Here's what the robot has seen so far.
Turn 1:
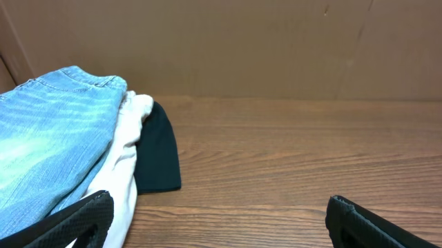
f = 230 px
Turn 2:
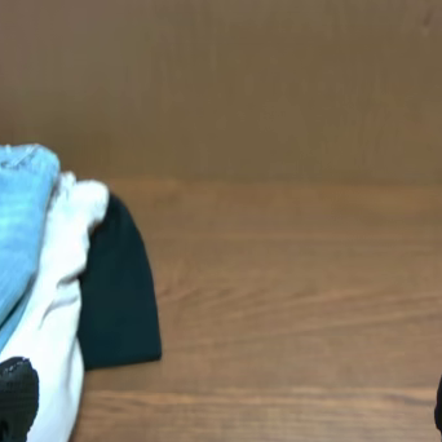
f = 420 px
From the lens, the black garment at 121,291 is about 15.2 in away.
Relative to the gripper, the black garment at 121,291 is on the left.
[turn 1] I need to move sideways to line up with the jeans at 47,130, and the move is 10.3 in to the left.
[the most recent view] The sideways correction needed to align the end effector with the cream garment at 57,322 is 5.4 in to the left.
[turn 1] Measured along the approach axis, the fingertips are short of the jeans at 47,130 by 8.8 in.
